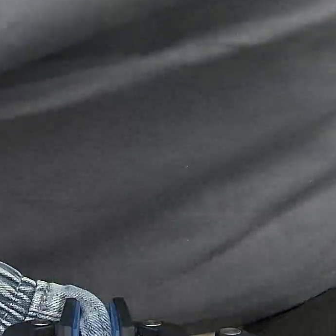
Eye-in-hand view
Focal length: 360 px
the surface at [295, 69] or the surface at [38, 41] nearer to camera
Tell me briefly.
That would be the surface at [38, 41].
Estimate the true distance between the surface at [204, 95] and the grey sofa cushion at pixel [52, 82]. A rough figure will do. Tell me briefly.
About 78 mm.
What's the z-distance of the grey sofa cushion at pixel [52, 82] from the camera? A rough figure will do. Tell me briefly.
I'd say 175 mm.
Can you tell how far the surface at [192, 63] is from the camera? A rough figure will do. Tell me briefly.
Roughly 178 mm.
